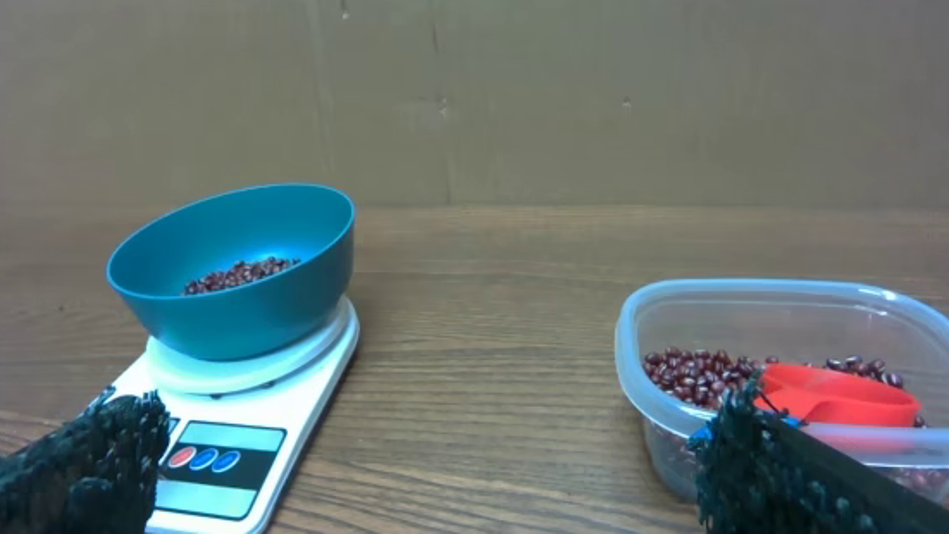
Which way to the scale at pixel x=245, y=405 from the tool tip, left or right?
Left.
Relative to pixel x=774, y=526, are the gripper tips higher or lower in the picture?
Higher.
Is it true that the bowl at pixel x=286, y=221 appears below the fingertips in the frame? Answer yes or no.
No.
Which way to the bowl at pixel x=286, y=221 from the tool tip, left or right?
Left.
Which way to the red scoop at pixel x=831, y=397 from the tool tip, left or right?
Right.
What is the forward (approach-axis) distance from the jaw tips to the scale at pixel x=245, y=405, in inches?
Approx. 7.6 inches.
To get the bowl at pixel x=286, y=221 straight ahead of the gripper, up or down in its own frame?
Down.
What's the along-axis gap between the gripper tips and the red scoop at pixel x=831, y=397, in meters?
Approx. 0.122 meters.
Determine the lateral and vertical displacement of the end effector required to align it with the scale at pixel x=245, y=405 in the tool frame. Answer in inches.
Left: 4.8 inches, then down: 6.9 inches.
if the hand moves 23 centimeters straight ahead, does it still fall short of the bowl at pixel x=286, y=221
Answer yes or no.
Yes.
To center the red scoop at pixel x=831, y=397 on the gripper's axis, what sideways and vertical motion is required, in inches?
Right: 6.8 inches, then down: 4.0 inches.
